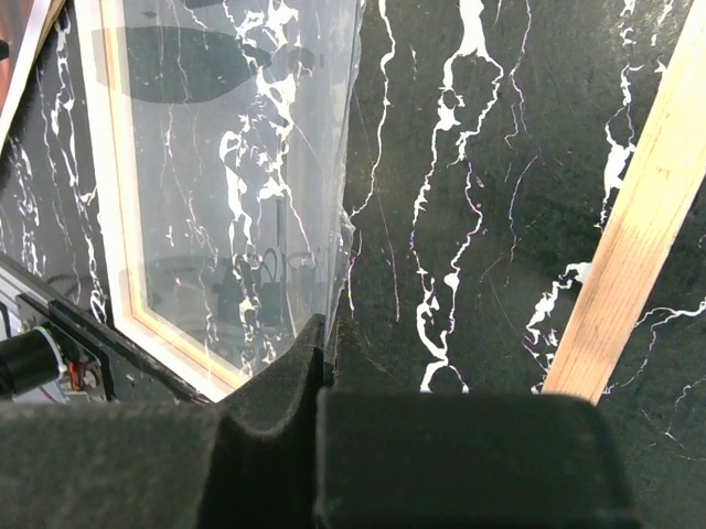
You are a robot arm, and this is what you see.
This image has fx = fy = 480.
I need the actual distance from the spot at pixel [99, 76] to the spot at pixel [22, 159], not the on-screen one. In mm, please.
208 millimetres or so.
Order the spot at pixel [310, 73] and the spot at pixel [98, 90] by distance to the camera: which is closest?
The spot at pixel [310, 73], by the look of it.
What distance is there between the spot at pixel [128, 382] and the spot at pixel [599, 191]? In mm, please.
The distance is about 450 millimetres.
